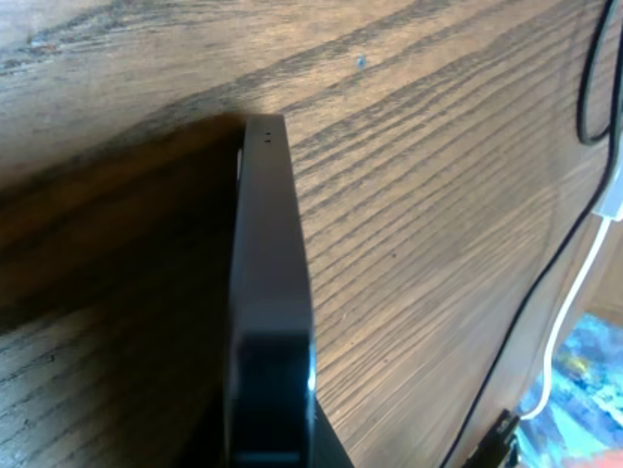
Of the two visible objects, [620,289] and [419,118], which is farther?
[620,289]

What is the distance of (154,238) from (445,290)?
18.8 cm

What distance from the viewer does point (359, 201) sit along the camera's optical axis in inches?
6.11

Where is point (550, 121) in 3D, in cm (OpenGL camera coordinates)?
(13.0, 6.1, -27.7)

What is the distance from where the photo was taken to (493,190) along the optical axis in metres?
0.250

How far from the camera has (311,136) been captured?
0.125 metres

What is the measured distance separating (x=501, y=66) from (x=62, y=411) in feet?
0.628

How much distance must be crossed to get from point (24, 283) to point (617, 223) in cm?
81.6

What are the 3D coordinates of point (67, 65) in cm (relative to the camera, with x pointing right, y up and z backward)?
(-3.8, 2.6, -7.3)

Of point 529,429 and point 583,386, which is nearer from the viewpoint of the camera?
point 583,386

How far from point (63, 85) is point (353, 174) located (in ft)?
0.294

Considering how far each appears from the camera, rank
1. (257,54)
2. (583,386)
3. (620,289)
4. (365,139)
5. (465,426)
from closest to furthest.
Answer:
1. (257,54)
2. (365,139)
3. (465,426)
4. (620,289)
5. (583,386)

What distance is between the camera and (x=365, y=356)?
210mm

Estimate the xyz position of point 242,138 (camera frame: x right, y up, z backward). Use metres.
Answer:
(-0.015, 0.021, -0.107)

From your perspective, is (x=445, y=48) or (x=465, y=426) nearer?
(x=445, y=48)

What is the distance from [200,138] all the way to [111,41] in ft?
0.087

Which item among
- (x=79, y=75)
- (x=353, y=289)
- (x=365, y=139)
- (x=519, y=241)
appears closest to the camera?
(x=79, y=75)

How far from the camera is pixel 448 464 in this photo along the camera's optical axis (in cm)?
47.7

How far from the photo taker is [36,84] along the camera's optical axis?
0.231 feet

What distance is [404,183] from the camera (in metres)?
0.173

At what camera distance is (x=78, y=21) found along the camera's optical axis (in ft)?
0.235

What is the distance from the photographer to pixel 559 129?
0.297 meters

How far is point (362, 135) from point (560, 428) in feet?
3.811
